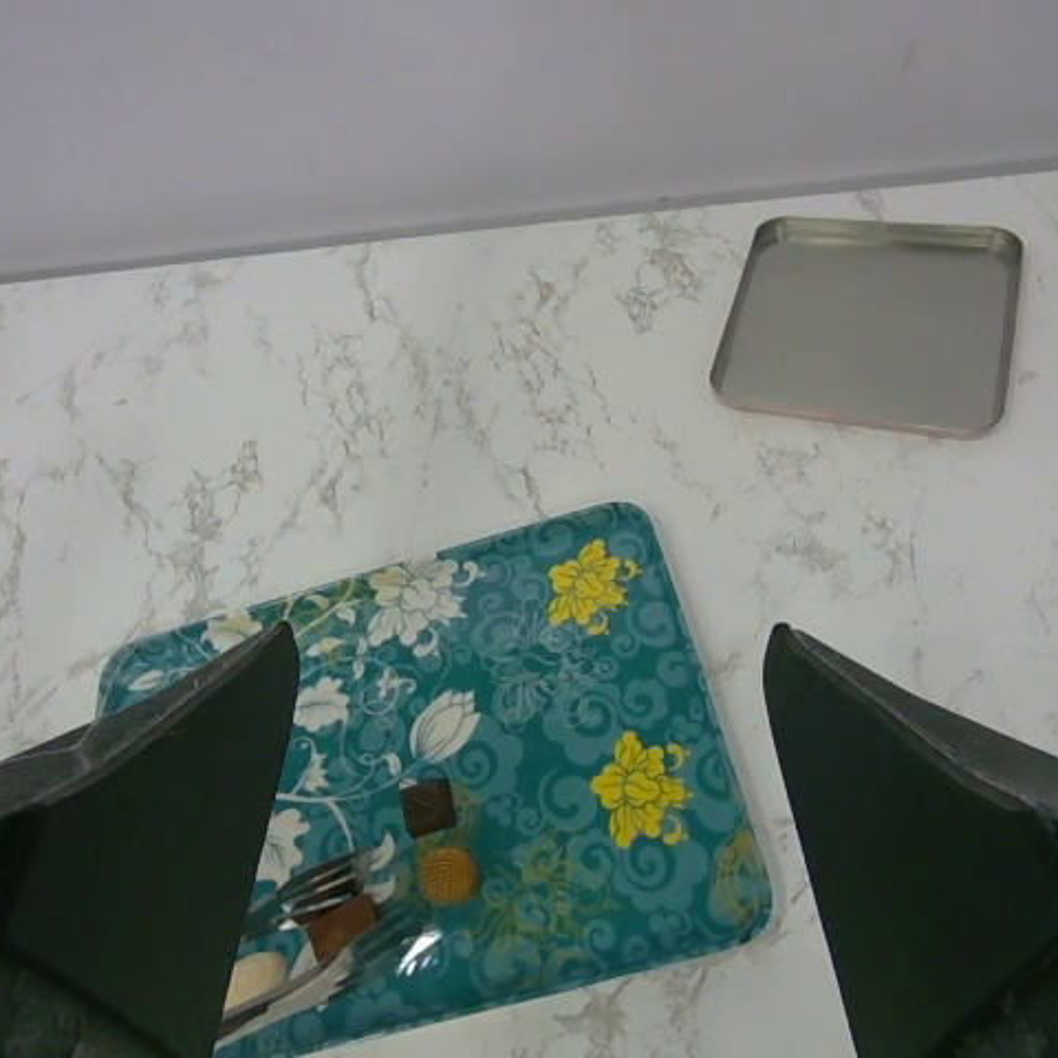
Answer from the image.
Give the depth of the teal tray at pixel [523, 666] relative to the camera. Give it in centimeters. It's 51.5 cm away.
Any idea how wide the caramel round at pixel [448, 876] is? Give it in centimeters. roughly 3.1 cm
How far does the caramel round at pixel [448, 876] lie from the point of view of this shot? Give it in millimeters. Somewhere near 444 mm.
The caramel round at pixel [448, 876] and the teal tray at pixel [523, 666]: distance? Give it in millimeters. It comes to 127 mm.
